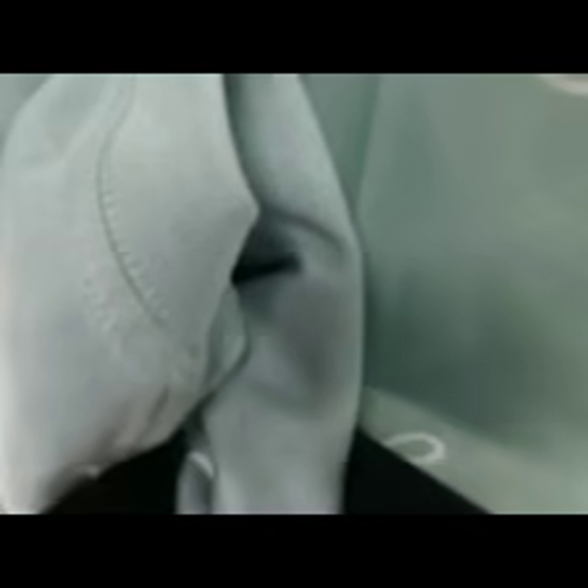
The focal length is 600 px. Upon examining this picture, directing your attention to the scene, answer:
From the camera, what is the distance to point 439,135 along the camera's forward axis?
0.131 meters

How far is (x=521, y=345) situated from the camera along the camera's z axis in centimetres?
13.9

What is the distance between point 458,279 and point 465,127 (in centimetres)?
3.5

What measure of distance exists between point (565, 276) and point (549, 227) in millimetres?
11

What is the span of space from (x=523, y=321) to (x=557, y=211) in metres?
0.027

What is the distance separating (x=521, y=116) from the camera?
0.388ft

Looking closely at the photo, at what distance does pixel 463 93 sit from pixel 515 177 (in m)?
0.020

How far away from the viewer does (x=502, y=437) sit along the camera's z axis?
0.501 ft

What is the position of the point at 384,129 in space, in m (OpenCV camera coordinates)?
(0.030, -0.046, 0.139)

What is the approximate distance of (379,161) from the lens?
144 millimetres

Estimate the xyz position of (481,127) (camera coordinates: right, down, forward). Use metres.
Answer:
(0.047, -0.041, 0.125)

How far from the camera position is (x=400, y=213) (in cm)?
14.6

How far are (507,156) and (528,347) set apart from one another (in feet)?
0.144

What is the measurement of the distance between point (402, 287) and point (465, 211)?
0.027m

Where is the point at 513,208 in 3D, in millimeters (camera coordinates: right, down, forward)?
(55, -25, 127)

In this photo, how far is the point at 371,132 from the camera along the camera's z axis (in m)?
0.142

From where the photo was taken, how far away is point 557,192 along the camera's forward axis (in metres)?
0.120

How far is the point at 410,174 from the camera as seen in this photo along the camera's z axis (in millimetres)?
139
